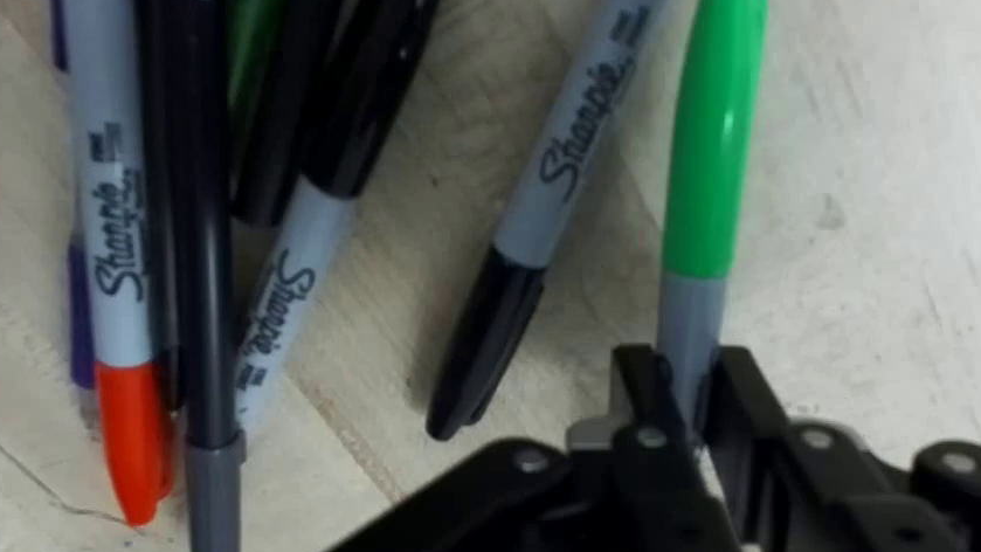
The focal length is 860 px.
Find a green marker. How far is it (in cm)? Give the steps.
Pixel: (720, 67)
Edges: (668, 191), (739, 201)
Size in the image = √((739 - 668)² + (201 - 191)²) = 72 px
Real size ≈ 1.2 cm
Depth = focal length · real size / size in the image = 860 · 1.2 / 72 = 14.3 cm
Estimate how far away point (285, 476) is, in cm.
21.7
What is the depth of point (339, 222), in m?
0.171
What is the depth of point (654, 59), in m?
0.160
